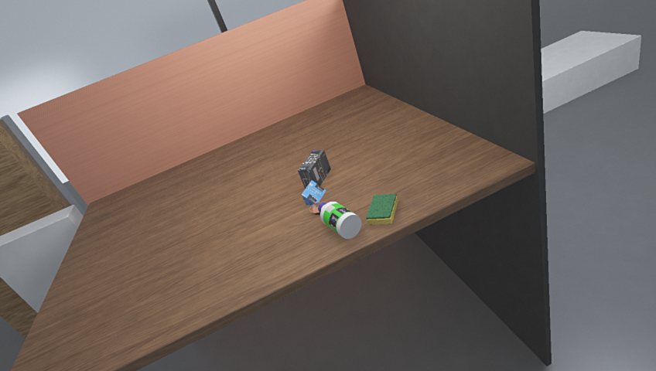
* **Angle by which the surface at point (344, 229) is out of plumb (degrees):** 0
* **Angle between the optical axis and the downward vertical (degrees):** 60
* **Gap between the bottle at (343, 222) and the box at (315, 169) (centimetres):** 14.7
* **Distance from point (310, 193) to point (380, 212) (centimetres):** 25.7
